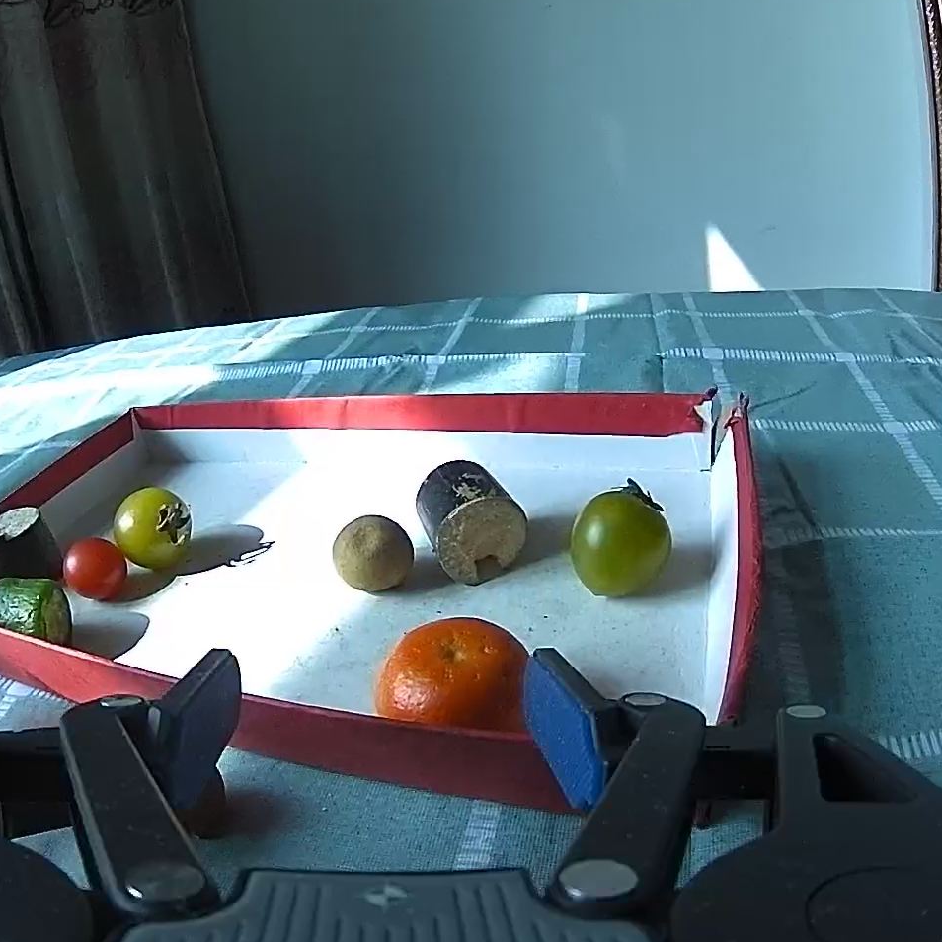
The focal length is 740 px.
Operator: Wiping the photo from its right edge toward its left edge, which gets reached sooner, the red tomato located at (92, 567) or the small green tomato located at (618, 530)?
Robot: the small green tomato
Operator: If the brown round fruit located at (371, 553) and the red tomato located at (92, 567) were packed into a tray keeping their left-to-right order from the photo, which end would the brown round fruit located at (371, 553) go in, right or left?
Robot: right
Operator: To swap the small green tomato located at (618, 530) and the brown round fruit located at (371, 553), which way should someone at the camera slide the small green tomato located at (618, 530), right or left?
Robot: left
